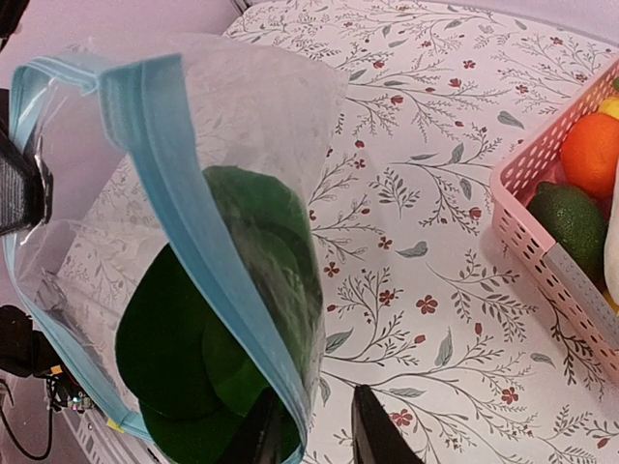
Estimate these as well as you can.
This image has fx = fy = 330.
<question>What depth does the camera see point <52, 379> at?</question>
<answer>about 36.4 cm</answer>
<question>What depth does the camera see point <385, 90> at?</question>
<answer>about 36.5 cm</answer>
<question>which one closer to camera, point <84, 282> or point <353, 308>?</question>
<answer>point <353, 308></answer>
<question>Estimate the distance from the camera to point <349, 446>.</question>
<answer>about 23.2 cm</answer>
<question>Roughly how far is point <132, 139> from point <84, 282> in the actual scene?</question>
<answer>about 52.6 cm</answer>
<question>Give me the depth of point <512, 388>.</question>
<answer>about 20.4 cm</answer>
